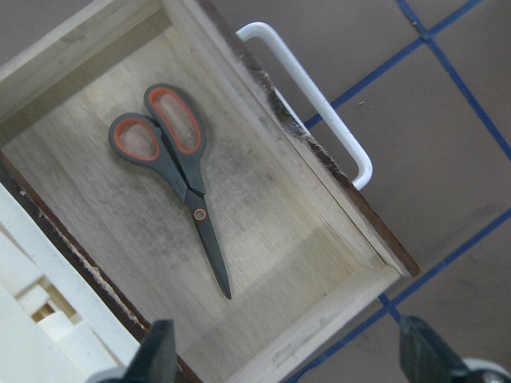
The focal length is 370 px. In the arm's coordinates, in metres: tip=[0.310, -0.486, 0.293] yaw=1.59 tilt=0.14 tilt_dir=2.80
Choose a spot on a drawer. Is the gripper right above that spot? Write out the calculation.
Drawer: pixel (319, 159)
Going straight down, the gripper lands at: (263, 261)
Error right in the picture ≈ 0.041 m
Error up in the picture ≈ 0.084 m
Picture right, in the arm's axes = (cos(yaw), sin(yaw)) = (cos(1.59), sin(1.59)) = (-0.019, 1.000)
Picture up, in the arm's axes = (-sin(yaw), cos(yaw)) = (-1.000, -0.019)
Move = error right × picture right + error up × picture up = 0.041 × (-0.019, 1.000) + 0.084 × (-1.000, -0.019) = (-0.085, 0.039) m
New position = tip + move = (0.310, -0.486) + (-0.085, 0.039) = (0.225, -0.447) m
Distance to move = √((-0.085)² + 0.039²) = 0.094 m
Lined up (within 0.02 m)? 0.094 ≥ 0.02, so no
